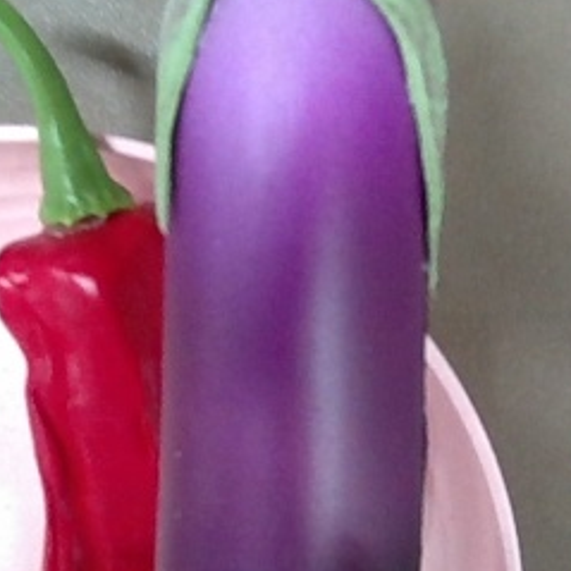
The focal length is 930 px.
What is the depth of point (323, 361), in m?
0.110
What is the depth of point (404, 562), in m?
0.123
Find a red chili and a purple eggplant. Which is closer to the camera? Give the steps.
Red chili: pixel (82, 285), depth ≈ 15.9 cm
Purple eggplant: pixel (299, 53), depth ≈ 10.5 cm
Compare the depths: 10.5 < 15.9
Closer to the camera: purple eggplant
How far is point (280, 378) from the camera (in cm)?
11.0
